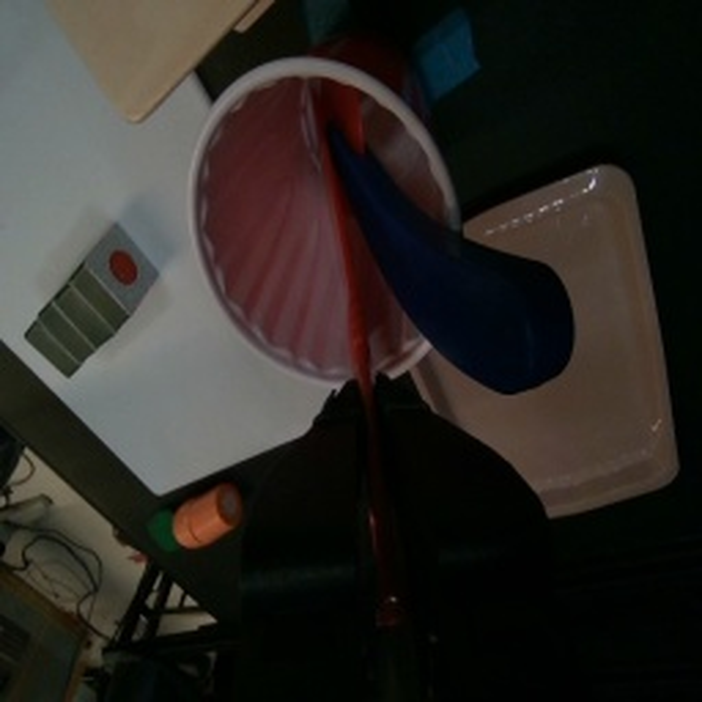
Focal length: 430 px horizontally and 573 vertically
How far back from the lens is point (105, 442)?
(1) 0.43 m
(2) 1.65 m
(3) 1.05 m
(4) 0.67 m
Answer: 1
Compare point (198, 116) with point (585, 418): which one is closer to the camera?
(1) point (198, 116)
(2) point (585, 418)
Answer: 1
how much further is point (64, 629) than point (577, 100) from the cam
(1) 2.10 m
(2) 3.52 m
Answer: 1
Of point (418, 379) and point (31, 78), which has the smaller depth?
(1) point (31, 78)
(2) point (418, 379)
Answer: 1
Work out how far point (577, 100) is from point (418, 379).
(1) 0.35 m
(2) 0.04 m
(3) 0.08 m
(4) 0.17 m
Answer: 4
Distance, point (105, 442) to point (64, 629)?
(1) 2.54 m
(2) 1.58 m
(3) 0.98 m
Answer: 1
